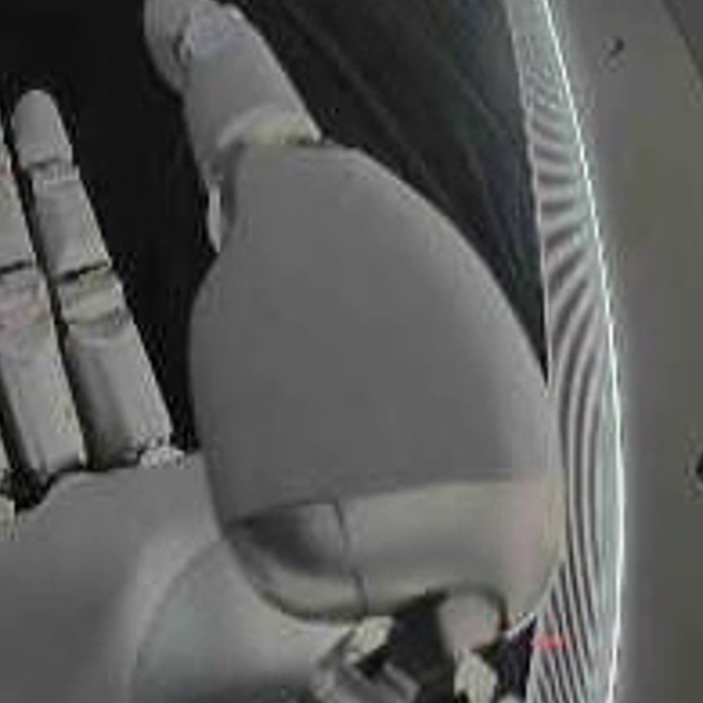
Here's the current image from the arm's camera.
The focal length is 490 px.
### Tell me the distance from the viewpoint to the spot at pixel column 153, row 301.
0.6 m

### what depth is the spot at pixel column 614, row 106 at
1: 0.8 m
2: 1.3 m
3: 2.1 m
3

### What's the depth of the spot at pixel column 607, row 81 in this frame?
1: 2.1 m
2: 1.2 m
1

